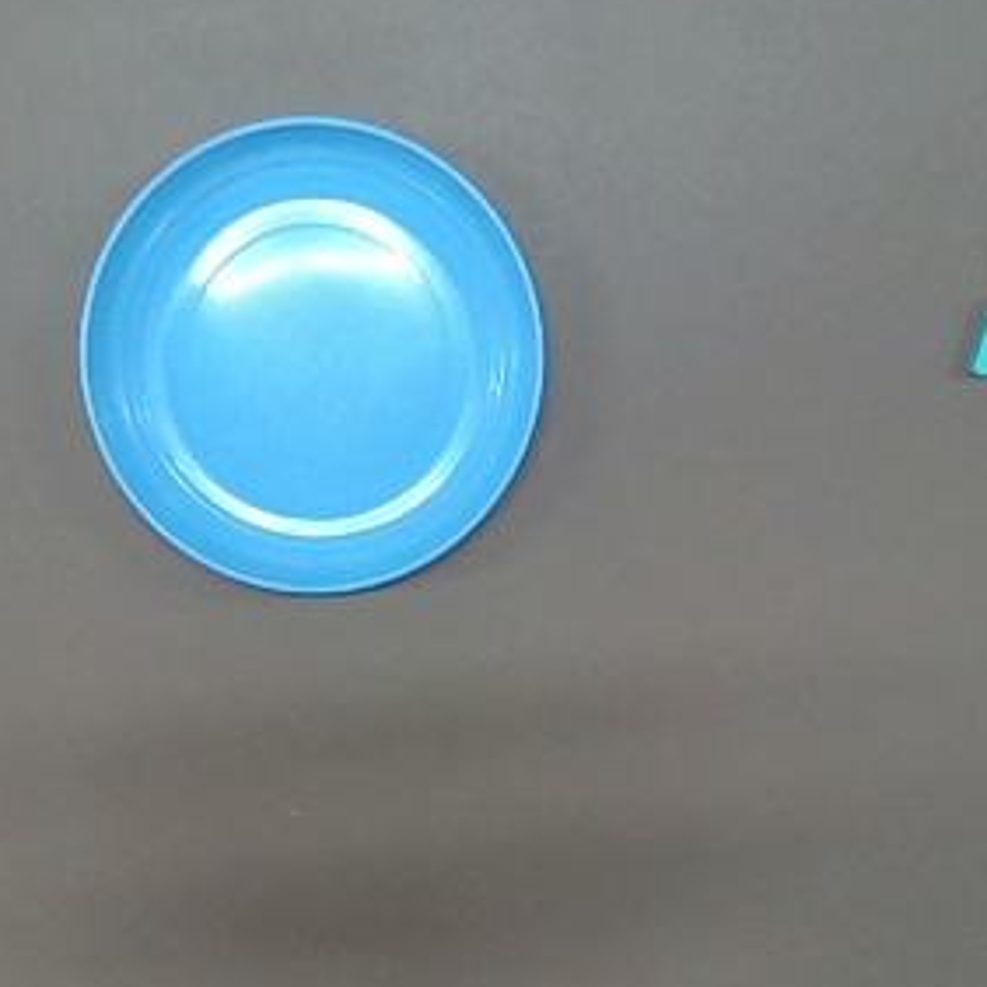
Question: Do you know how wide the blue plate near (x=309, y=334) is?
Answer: approximately 19.6 cm

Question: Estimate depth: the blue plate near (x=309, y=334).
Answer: approximately 59.1 cm

